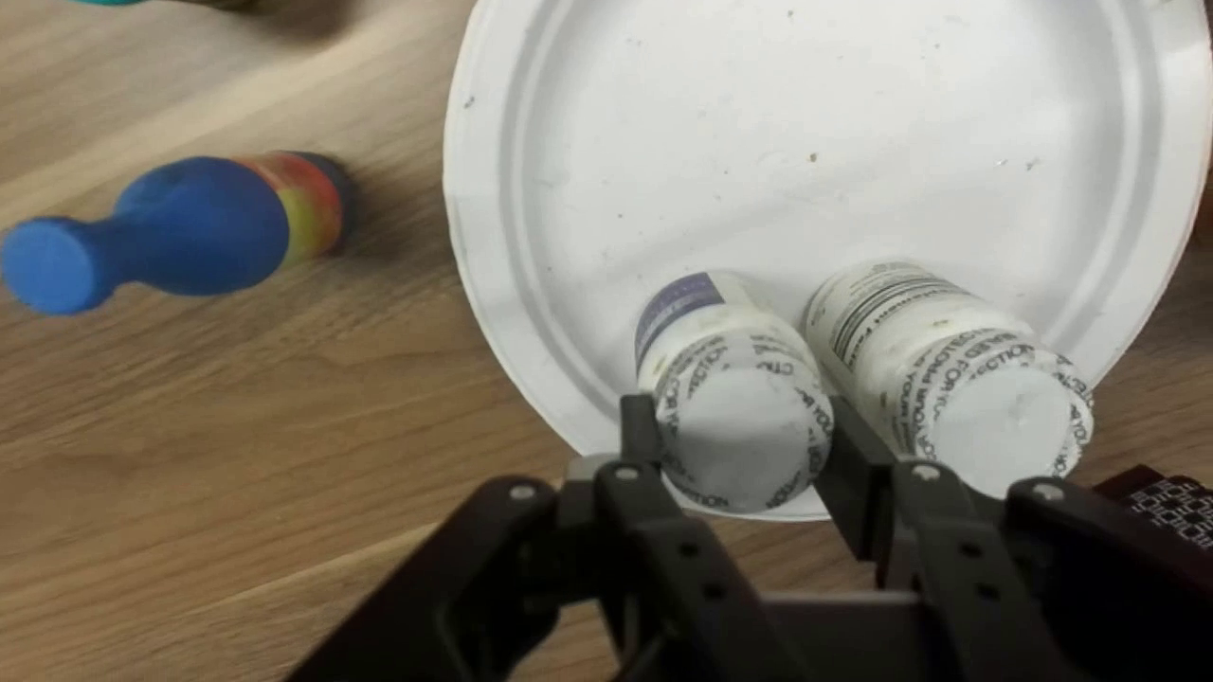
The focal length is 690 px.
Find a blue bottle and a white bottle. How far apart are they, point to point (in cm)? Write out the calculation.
Blue bottle: pixel (221, 219), depth ~ 15.4 cm
White bottle: pixel (726, 367), depth ~ 14.6 cm
Difference in the image plane ~ 11.5 cm
Depth difference = 15.4 - 14.6 = 0.8 cm
Total distance = sqrt(difference in the image plane**2 + depth difference**2) = sqrt(11.5**2 + 0.8**2) = 11.5 cm
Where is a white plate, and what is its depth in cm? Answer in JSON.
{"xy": [777, 140], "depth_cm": 21.5}
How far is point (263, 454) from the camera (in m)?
0.25
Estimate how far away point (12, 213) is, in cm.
22.8
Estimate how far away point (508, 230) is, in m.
0.21
